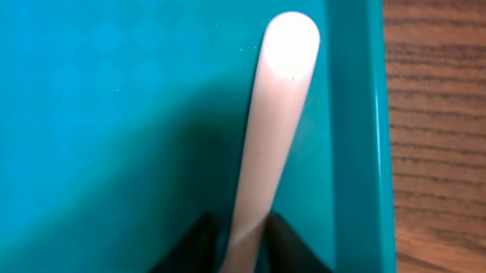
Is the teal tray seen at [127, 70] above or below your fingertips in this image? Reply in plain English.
The teal tray seen at [127, 70] appears above the fingertips in the image.
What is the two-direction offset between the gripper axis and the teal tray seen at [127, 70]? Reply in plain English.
To line the gripper up with the teal tray seen at [127, 70] in its own frame, it should move 4.9 centimetres to the left and 5.3 centimetres up.
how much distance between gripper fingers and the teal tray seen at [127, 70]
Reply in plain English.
The teal tray seen at [127, 70] lies roughly 8.0 centimetres from the fingertips.
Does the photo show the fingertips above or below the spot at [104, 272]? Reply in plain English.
The fingertips appear above the spot at [104, 272] in the photo.
